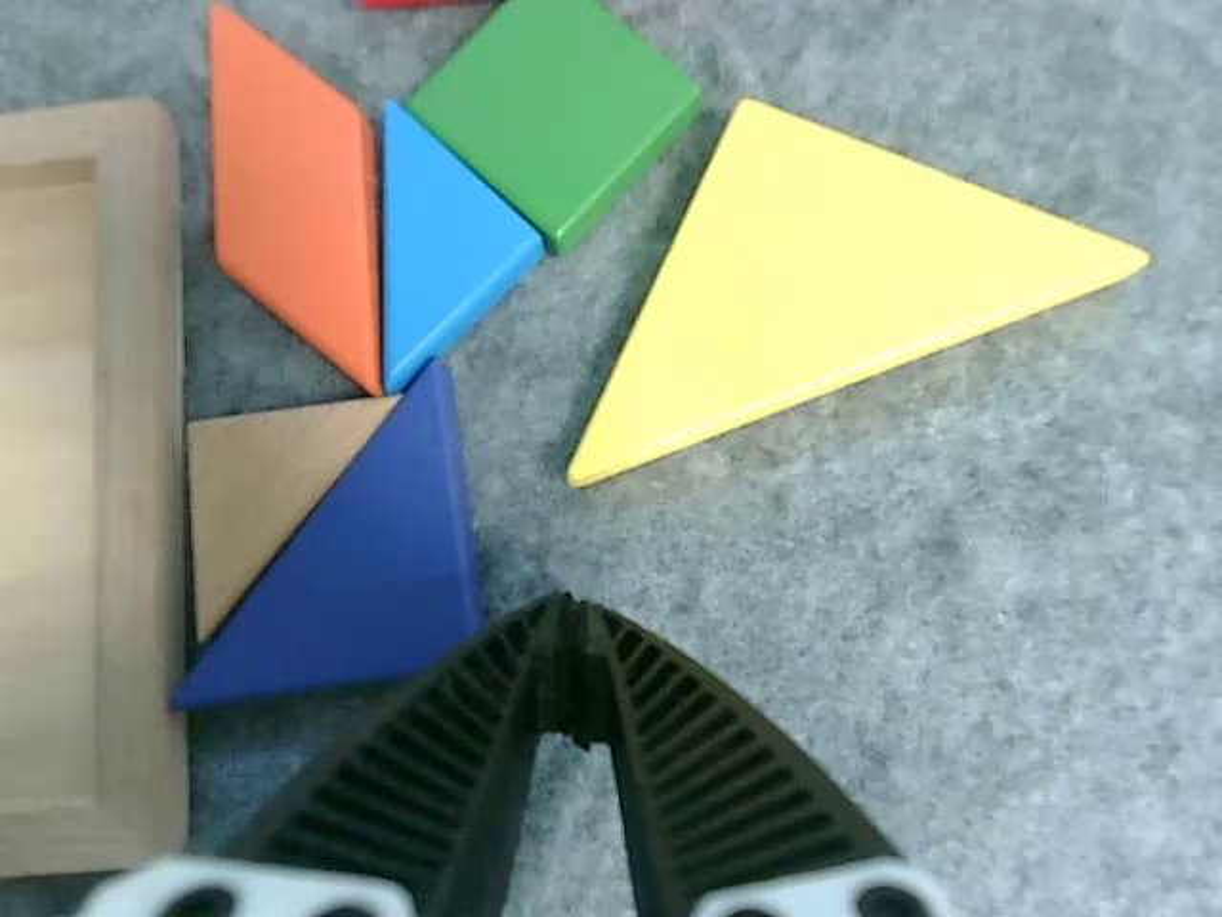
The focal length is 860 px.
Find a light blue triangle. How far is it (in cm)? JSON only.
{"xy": [443, 237], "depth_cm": 13.5}
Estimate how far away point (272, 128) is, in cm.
13.9
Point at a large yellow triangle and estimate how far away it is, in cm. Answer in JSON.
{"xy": [841, 268], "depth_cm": 13.3}
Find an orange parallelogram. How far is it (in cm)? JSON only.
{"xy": [293, 191], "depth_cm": 13.8}
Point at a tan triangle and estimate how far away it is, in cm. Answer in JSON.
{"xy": [258, 488], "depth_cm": 13.0}
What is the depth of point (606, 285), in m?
0.142
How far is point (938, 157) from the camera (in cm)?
14.4
